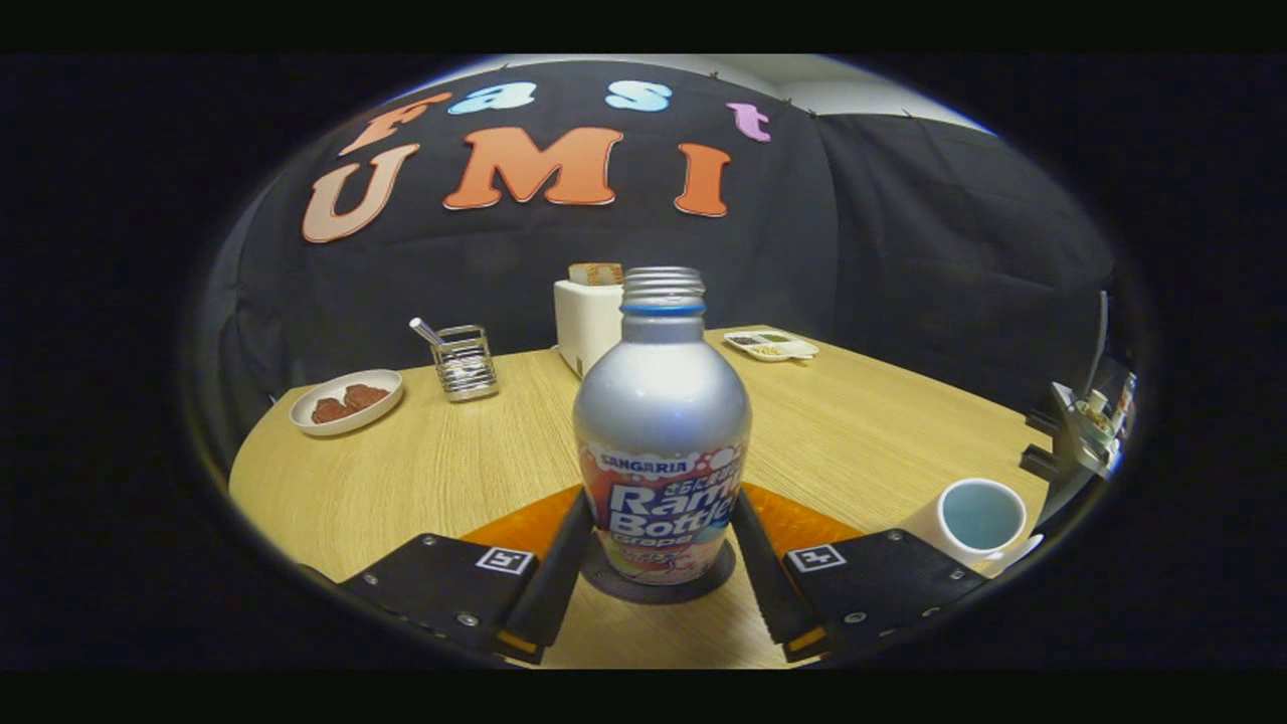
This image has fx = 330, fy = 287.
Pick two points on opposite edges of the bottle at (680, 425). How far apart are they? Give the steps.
Actual span ≈ 5.5 cm
Edge pixels: (574, 425), (750, 425)
Span in the image = 750 - 574 = 176 px
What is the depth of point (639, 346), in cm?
9.9
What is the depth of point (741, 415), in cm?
9.9
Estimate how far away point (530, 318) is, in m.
0.528
